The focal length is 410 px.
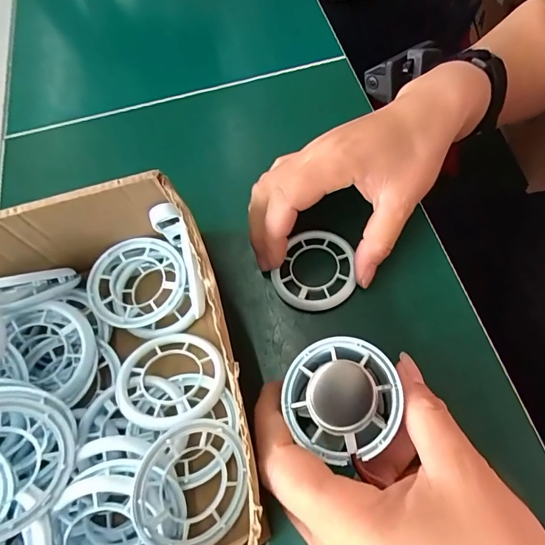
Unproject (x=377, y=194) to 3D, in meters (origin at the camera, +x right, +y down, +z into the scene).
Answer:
(0.067, -0.049, 0.249)

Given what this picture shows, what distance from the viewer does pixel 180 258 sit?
0.270 m

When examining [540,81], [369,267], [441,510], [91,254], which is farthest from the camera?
[540,81]

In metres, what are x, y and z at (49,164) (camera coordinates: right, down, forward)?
(-0.194, -0.098, 0.397)

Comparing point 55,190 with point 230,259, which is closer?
point 230,259

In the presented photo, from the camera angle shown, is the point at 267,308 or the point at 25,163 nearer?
the point at 267,308

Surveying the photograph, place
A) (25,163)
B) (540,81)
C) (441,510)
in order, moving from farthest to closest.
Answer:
(25,163)
(540,81)
(441,510)

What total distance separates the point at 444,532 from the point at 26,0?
2.453 ft

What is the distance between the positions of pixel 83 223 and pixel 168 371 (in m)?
0.099

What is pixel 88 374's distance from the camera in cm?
25.3

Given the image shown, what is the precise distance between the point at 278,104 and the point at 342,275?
21.3cm

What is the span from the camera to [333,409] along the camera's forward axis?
189 mm

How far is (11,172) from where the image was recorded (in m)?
0.392

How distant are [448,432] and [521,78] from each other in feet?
1.036

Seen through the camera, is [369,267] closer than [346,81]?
Yes

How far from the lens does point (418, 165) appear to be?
0.788 feet

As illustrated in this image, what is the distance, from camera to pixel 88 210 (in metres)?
0.248

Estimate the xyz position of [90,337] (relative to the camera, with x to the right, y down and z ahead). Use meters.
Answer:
(-0.101, 0.036, 0.256)

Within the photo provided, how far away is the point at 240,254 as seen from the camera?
0.293 m

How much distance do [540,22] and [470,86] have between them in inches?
5.37

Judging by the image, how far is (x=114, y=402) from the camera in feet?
0.809

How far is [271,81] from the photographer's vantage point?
0.367 meters

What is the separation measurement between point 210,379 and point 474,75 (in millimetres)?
262
